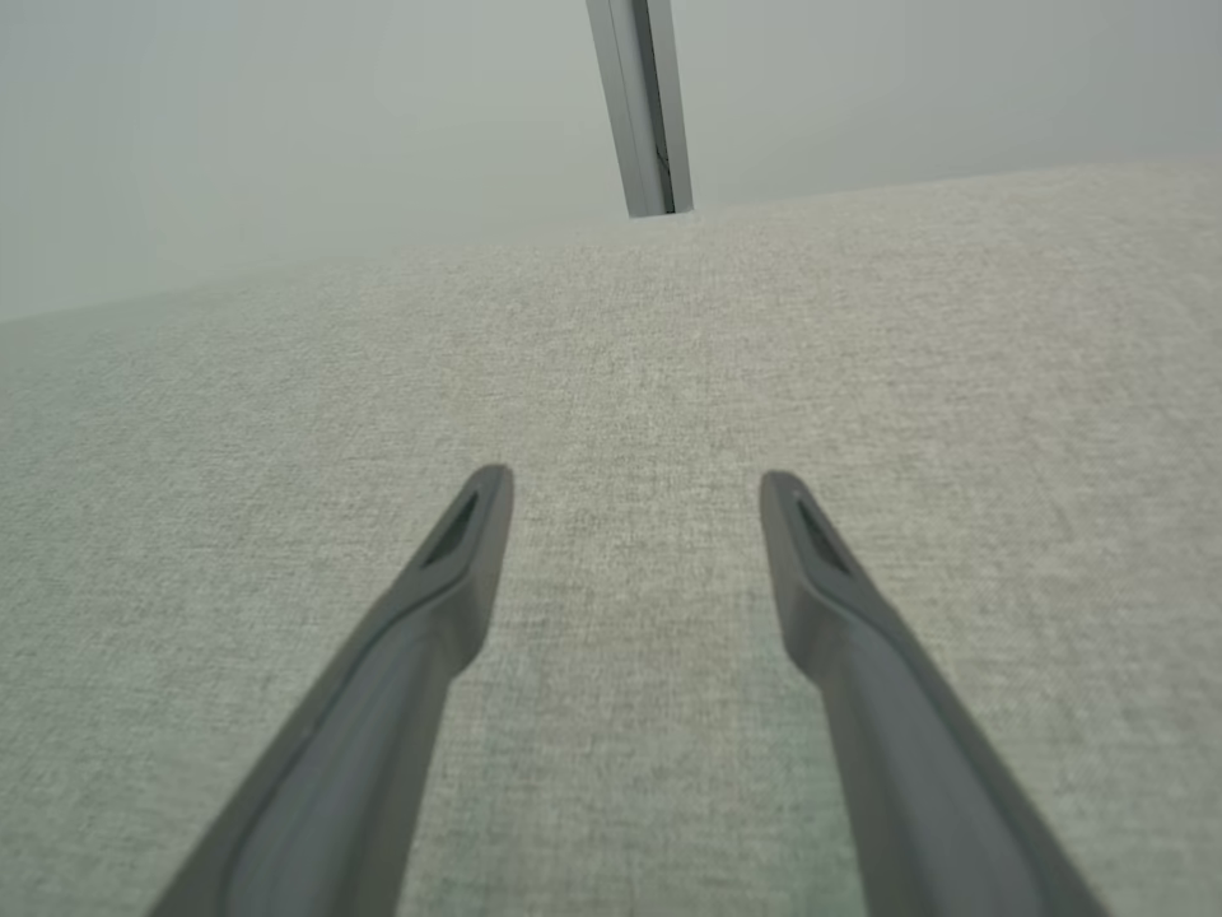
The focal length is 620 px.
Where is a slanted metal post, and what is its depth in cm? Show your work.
Location: (642, 101)
Edges: (607, 110), (682, 101)
Span in the image = sqrt((682 - 607)^2 + (110 - 101)^2) = 76 px
True span ≈ 6.6 cm
Depth = focal length * true span / span in the image = 620 * 6.6 / 76 = 53.8 cm
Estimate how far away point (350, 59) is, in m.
0.54
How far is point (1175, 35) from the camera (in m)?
0.45
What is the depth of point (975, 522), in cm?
12.9
